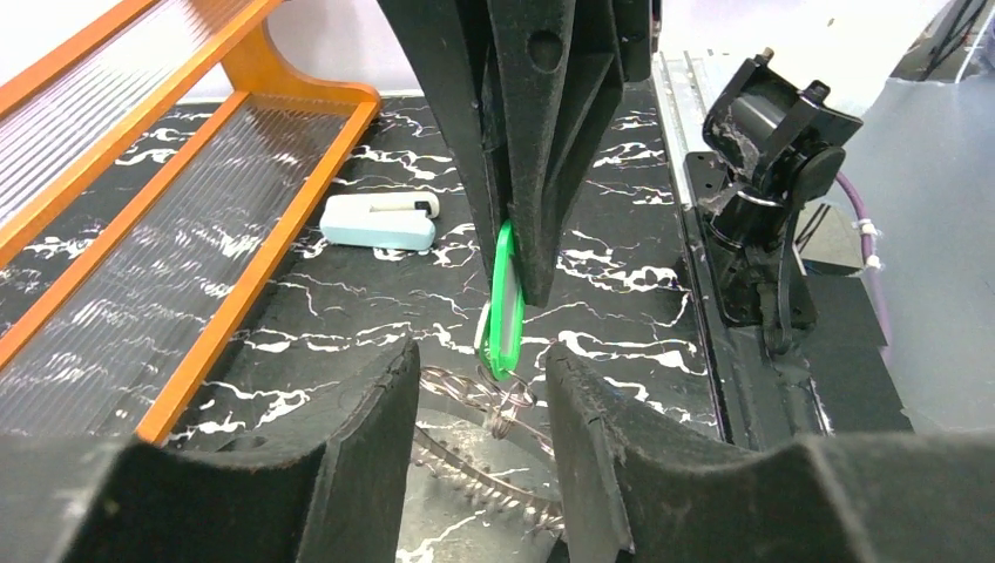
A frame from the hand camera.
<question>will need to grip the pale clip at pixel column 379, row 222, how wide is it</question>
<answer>Around 5.0 cm</answer>
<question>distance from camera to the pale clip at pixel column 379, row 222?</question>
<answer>Around 45.3 cm</answer>
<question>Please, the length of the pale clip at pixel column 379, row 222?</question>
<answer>Around 10.2 cm</answer>
